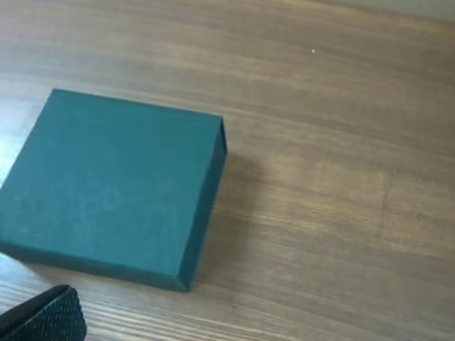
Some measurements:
1. Distance from the jaw tips to the box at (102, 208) along the approach axis? No need to be exact.
around 29 cm
2. Tell me whether the box is left or right of the end effector.
left
